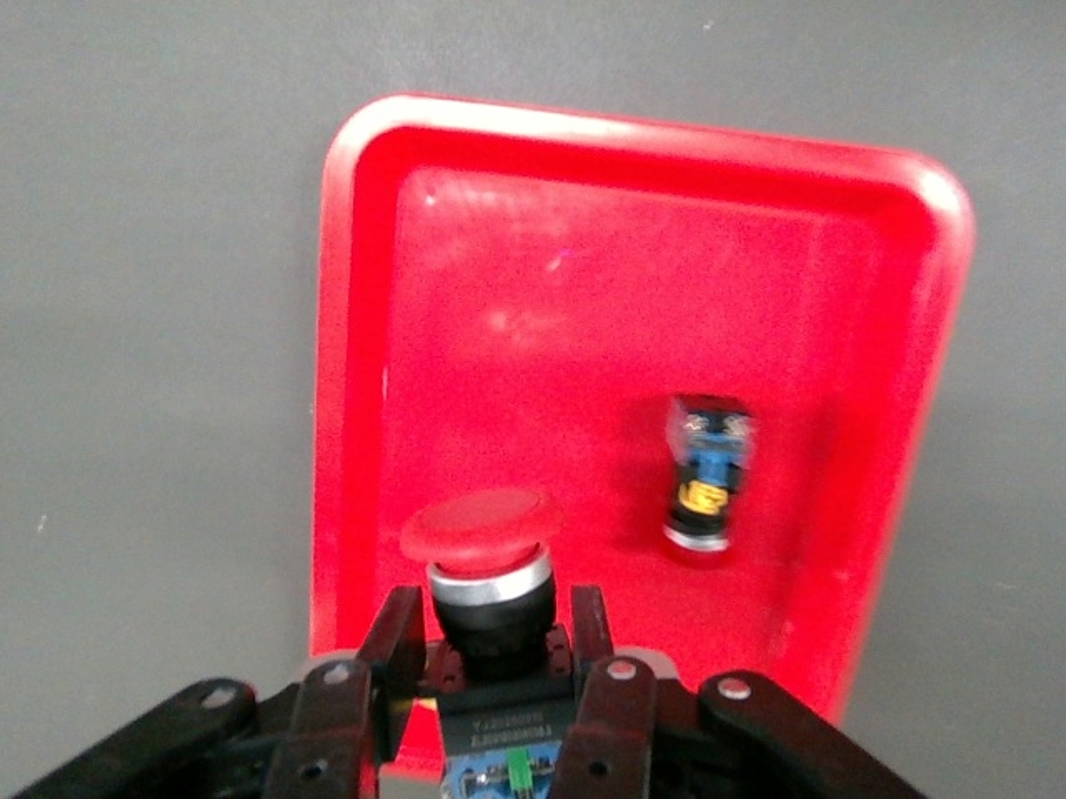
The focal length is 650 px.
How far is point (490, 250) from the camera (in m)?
0.296
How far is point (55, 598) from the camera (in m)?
0.360
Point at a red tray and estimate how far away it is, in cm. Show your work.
Position in the image: (542, 273)
Edges: (318, 364), (916, 441)
Size in the image = √((916 - 318)² + (441 - 364)²) = 603 px
Physical size ≈ 26.5 cm
Depth = focal length · physical size / size in the image = 650 · 26.5 / 603 = 28.6 cm
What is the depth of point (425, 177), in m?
0.290
